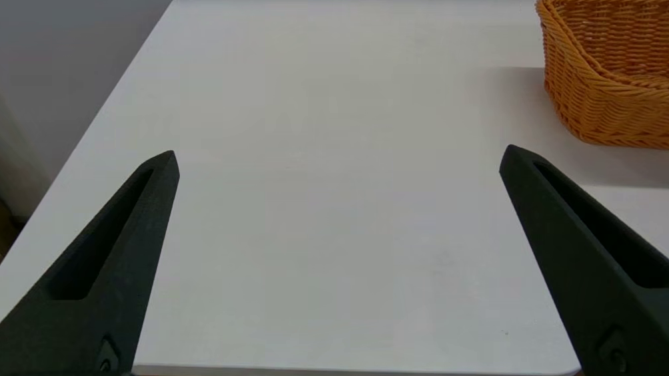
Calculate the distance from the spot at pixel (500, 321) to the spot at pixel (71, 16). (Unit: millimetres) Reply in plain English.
The spot at pixel (500, 321) and the spot at pixel (71, 16) sit about 764 millimetres from each other.
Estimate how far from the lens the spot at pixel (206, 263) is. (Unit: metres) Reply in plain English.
The spot at pixel (206, 263) is at a depth of 0.326 metres.
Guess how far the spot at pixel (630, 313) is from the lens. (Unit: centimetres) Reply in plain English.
Seen from the camera, the spot at pixel (630, 313) lies at a depth of 7.7 centimetres.
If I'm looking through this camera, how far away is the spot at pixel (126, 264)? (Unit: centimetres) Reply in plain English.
From the viewpoint of this photo, the spot at pixel (126, 264) is 8.2 centimetres away.
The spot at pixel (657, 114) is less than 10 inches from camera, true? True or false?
false
